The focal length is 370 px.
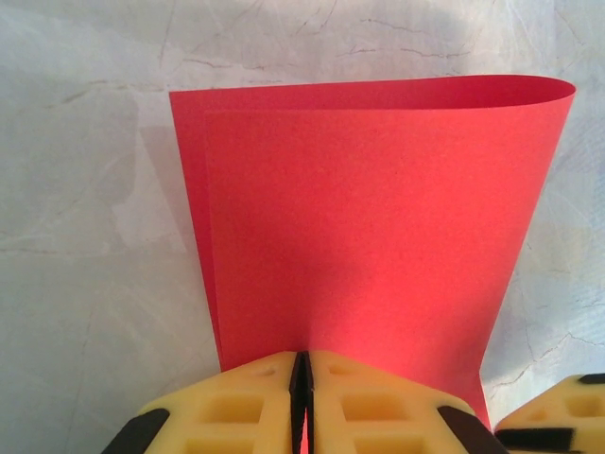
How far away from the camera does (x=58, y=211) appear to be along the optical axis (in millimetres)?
59

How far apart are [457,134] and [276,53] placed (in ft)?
0.139

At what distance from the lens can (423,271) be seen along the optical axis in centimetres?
9.5

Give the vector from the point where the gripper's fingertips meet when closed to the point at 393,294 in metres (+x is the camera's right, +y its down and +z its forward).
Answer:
(0.024, -0.018, 0.001)

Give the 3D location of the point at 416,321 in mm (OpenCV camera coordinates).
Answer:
(33, 26, 102)

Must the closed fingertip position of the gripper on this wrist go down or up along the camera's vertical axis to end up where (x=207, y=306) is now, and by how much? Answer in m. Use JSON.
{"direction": "up", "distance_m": 0.019}

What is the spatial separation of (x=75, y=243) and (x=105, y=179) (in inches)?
0.47

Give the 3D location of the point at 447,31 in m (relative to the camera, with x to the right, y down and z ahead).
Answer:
(0.041, -0.054, 0.101)

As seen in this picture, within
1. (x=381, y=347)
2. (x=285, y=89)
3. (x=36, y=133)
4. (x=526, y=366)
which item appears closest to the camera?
(x=36, y=133)

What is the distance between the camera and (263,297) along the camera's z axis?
78 mm

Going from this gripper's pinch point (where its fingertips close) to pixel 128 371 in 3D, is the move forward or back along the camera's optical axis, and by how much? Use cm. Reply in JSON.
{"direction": "back", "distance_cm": 2.3}

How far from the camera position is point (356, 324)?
9.2 centimetres

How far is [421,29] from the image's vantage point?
3.76 inches

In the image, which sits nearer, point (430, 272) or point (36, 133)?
point (36, 133)

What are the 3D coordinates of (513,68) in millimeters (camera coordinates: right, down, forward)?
(72, -53, 122)

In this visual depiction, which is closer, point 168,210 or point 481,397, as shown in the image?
point 168,210

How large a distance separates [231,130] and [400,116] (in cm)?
3.4

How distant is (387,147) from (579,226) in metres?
0.151

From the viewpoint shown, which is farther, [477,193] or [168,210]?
[477,193]

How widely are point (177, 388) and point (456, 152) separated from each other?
0.258 feet

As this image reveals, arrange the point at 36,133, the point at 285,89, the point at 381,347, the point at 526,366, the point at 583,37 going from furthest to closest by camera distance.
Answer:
the point at 526,366
the point at 583,37
the point at 381,347
the point at 285,89
the point at 36,133

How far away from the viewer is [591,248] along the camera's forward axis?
7.28 inches

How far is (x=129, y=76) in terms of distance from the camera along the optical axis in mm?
62

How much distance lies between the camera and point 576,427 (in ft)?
0.346

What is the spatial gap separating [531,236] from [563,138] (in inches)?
1.65

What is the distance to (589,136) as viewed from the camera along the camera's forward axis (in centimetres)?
16.2

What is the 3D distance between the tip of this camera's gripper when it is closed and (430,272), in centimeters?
4.2
